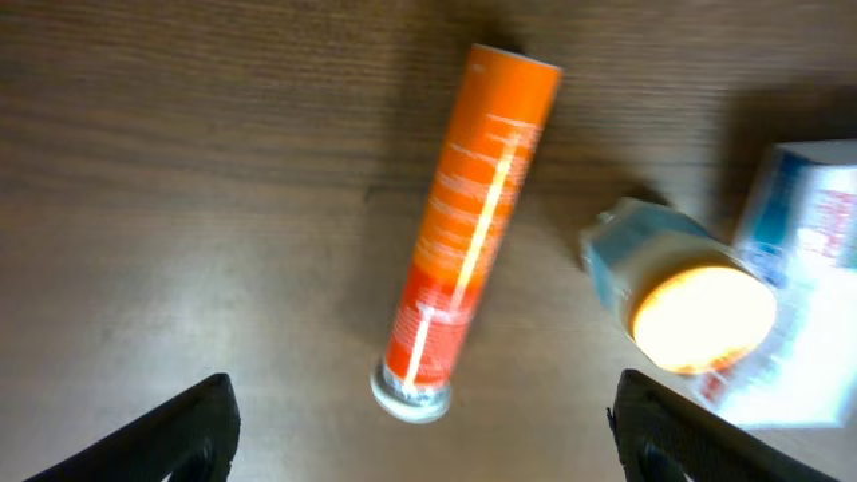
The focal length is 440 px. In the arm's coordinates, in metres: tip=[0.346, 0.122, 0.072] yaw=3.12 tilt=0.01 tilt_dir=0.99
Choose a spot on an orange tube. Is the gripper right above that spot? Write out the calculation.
Orange tube: at (510, 82)
Where the gripper would land: (429, 266)
Offset right in the picture ~ 0.022 m
Offset up in the picture ~ 0.058 m
Picture right, in the arm's axes = (cos(yaw), sin(yaw)) = (cos(3.12), sin(3.12)) = (-1.000, 0.022)
Picture up, in the arm's axes = (-sin(yaw), cos(yaw)) = (-0.022, -1.000)
Move = offset right * picture right + offset up * picture up = 0.022 * (-1.000, 0.022) + 0.058 * (-0.022, -1.000) = (-0.023, -0.058) m
New position = tip + move = (0.346, 0.122) + (-0.023, -0.058) = (0.323, 0.064) m
Distance to move = sqrt((-0.023)**2 + (-0.058)**2) = 0.062 m
Lined up (within 0.02 m)? 0.062 >= 0.02, so no
